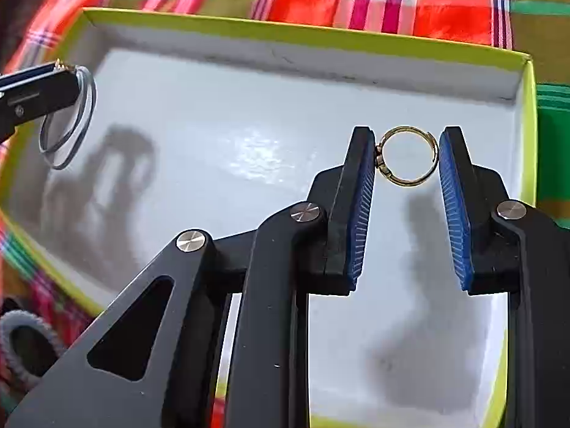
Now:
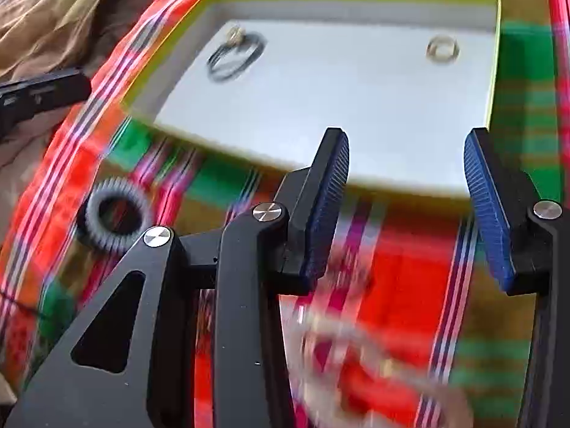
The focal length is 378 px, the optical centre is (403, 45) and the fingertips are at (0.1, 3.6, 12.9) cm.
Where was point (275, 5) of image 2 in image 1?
[164, 35]
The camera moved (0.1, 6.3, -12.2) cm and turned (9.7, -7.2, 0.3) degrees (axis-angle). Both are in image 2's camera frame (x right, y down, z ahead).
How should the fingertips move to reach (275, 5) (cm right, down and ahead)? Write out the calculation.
Same point in image 1: (164, 35)
Lens distortion: noticeable, but triangulation still works here
Without the rotation = (164, 35) rotated by (-9.7, 7.2, -0.3) degrees = (224, 99)
Parallax in y = 99 - 5 = 94 px
Pixels from centre = 99 - 45 = 54 px
Depth = (focal length · move down - pixels from centre · move ahead) / parallax = (378 · 6.3 - 54 · (-12.2)) / 94 = (2381.4 - (-658.8)) / 94 = 3040.2 / 94 = 32.3 cm
Right of the camera ≈ -11.4 cm
Down from the camera ≈ -3.6 cm
Offset = (right, down, depth) - fingertips = (-11.4, -3.6, 32.3) - (0.1, 3.6, 12.9) = (-11.5, -7.2, 19.4) cm
Between the fingers? no
